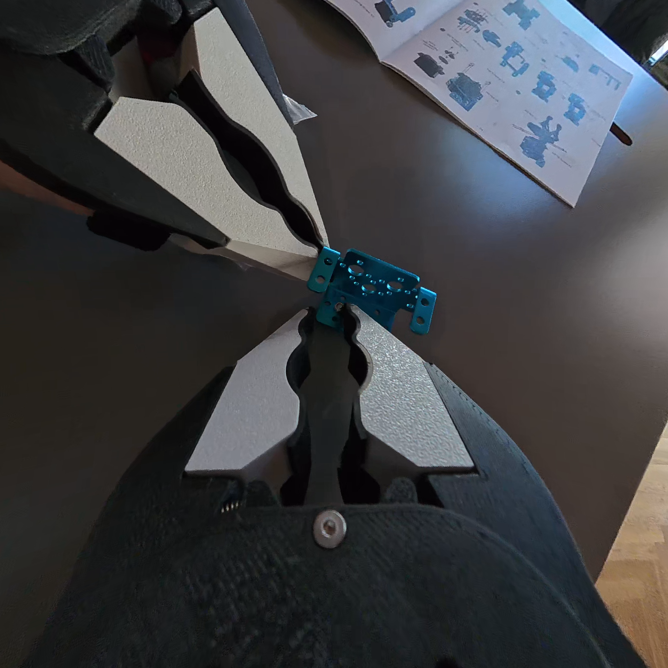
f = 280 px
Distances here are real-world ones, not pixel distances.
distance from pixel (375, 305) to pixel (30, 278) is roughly 17 centimetres
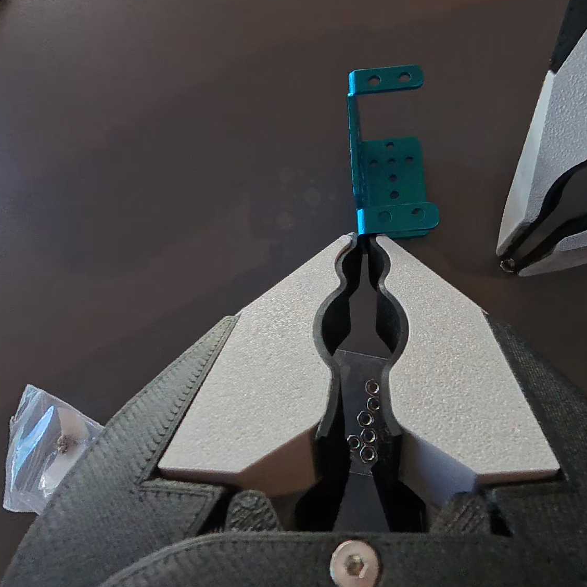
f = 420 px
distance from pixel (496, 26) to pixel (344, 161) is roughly 10 centimetres
